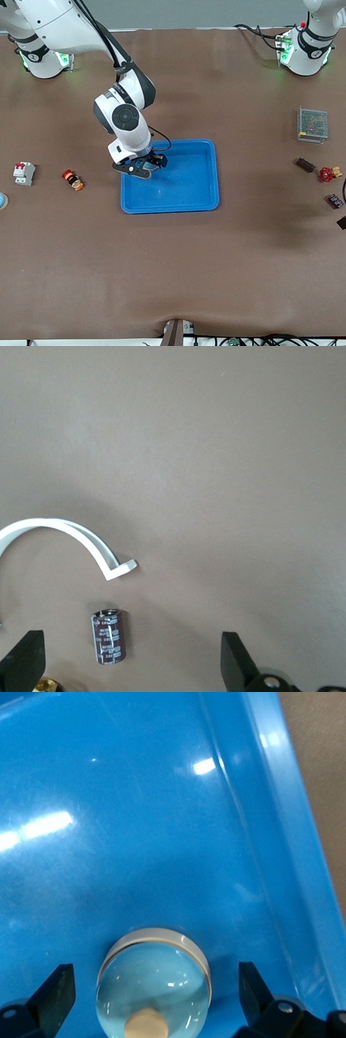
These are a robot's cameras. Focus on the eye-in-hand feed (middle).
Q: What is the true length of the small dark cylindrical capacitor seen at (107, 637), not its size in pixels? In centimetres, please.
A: Roughly 5 cm at its longest.
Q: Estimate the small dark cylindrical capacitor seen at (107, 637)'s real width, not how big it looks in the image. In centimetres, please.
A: About 3 cm across.
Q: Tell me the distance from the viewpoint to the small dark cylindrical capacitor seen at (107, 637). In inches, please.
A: 11 in, roughly.
